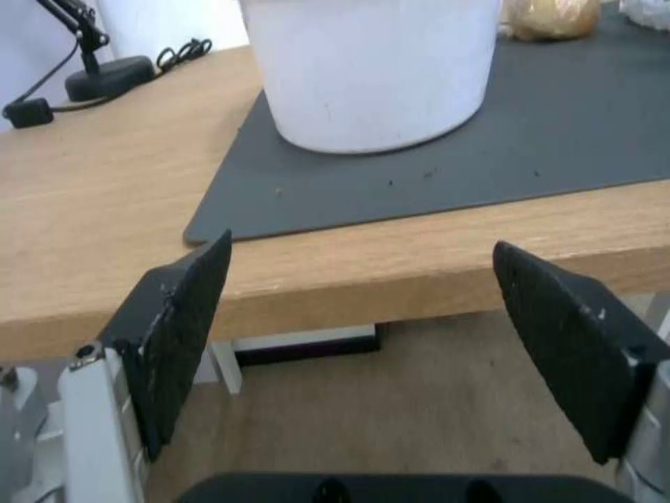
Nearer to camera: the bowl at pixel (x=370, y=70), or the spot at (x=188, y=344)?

Weighing the bowl at pixel (x=370, y=70) against the spot at (x=188, y=344) for camera distance, the nearer is the spot at (x=188, y=344).

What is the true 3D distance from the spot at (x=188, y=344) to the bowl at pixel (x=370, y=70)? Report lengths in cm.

Going straight from the spot at (x=188, y=344) to the bowl at pixel (x=370, y=70) covers 17 cm.

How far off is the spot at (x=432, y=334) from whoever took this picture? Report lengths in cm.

The camera sees the spot at (x=432, y=334) at a depth of 113 cm.

